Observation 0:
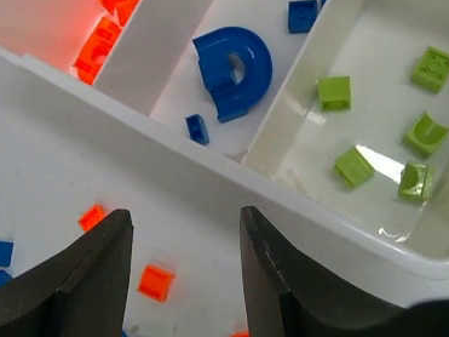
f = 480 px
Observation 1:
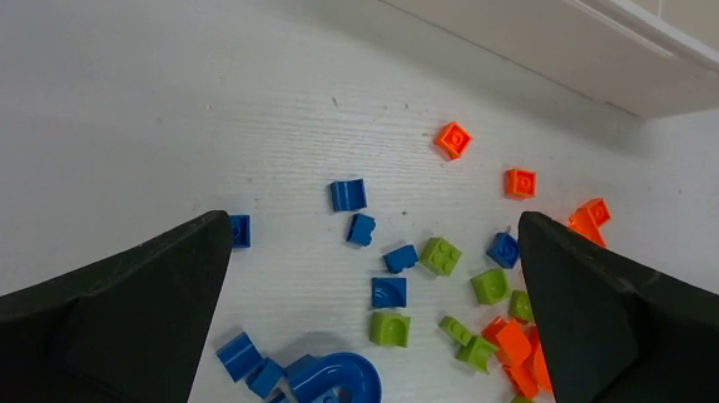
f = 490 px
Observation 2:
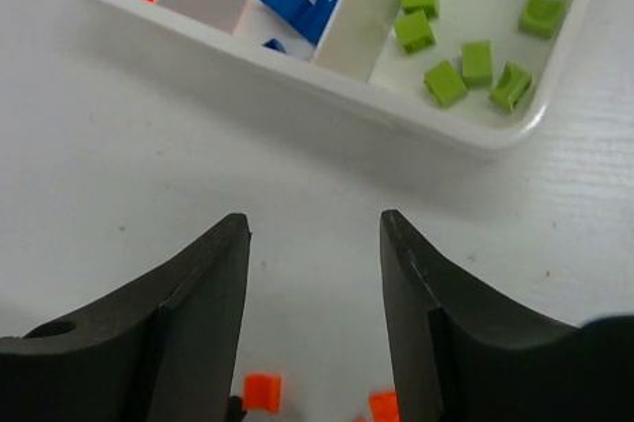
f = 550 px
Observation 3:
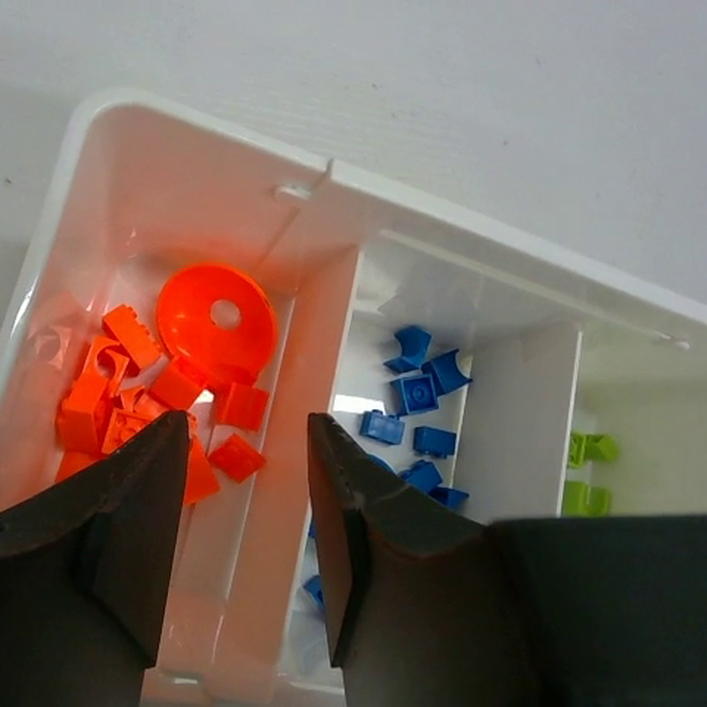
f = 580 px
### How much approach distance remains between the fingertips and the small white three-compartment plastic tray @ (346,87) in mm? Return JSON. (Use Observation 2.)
{"estimate_mm": 52}

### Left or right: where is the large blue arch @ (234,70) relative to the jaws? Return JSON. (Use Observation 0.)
{"estimate": "right"}

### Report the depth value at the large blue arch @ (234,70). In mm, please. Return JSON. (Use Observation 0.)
{"estimate_mm": 276}

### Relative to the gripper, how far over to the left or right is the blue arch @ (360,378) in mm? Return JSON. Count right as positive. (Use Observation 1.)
{"right_mm": -14}

